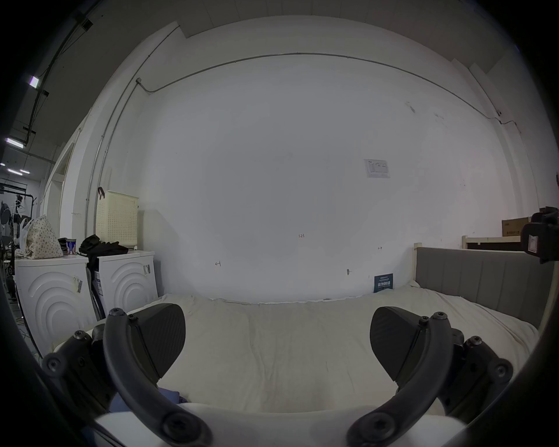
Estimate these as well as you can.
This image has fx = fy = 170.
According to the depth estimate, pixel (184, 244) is 1.24 metres from the camera.
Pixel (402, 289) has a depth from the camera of 0.97 metres.
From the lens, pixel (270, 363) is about 0.44 metres away.
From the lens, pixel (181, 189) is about 1.28 metres away.
